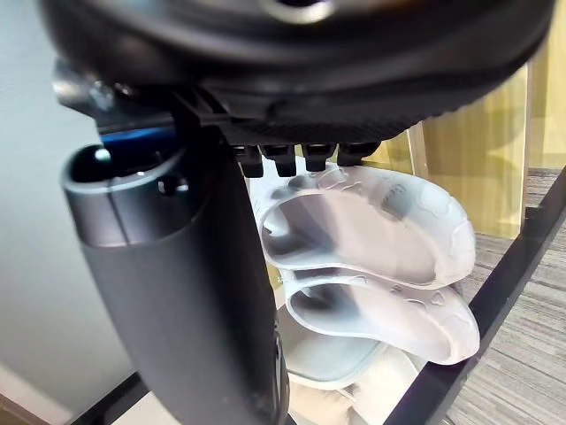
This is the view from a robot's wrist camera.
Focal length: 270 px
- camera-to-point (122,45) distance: 2 inches
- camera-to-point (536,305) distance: 25 inches
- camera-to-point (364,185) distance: 5 inches
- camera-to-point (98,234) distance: 2 inches
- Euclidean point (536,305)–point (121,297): 35 inches
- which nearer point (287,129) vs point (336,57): point (336,57)
